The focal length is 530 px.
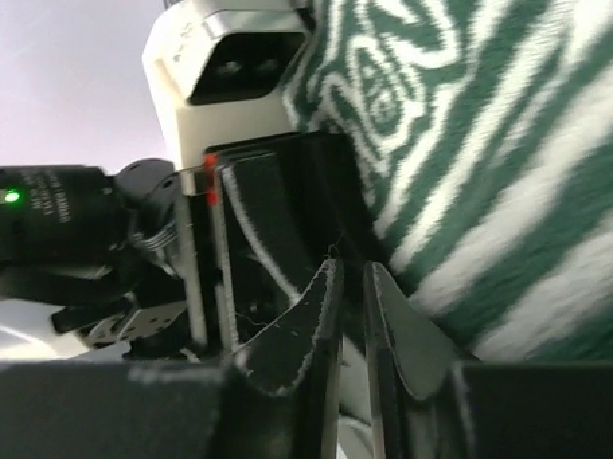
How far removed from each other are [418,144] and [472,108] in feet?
0.100

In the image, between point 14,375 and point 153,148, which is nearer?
point 14,375

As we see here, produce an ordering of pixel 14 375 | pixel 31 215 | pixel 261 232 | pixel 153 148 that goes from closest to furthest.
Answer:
1. pixel 14 375
2. pixel 261 232
3. pixel 31 215
4. pixel 153 148

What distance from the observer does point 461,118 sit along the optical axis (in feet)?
0.486

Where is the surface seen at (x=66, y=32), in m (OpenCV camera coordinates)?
(-0.270, -0.223, 0.610)

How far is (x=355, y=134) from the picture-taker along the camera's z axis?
0.208 metres

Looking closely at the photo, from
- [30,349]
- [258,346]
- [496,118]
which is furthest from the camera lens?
[30,349]

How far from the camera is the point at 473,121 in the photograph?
5.66 inches

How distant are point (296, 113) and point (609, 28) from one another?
0.505 feet

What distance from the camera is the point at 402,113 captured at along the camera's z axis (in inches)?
6.84

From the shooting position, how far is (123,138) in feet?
2.312

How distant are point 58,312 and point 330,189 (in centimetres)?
18.6

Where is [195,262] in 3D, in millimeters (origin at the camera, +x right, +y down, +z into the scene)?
(-44, 13, 217)

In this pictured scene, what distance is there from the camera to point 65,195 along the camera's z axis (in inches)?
9.63

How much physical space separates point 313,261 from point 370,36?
8.4 cm

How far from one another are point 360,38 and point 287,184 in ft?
0.202

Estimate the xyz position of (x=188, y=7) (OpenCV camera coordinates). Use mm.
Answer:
(-41, -77, 184)

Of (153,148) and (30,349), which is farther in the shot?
(153,148)

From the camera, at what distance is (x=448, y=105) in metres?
0.152

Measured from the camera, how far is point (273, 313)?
0.215 meters

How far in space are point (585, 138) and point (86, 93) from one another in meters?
0.650

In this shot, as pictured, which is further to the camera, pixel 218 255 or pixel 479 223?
pixel 218 255

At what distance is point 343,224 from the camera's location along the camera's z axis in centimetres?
20.9
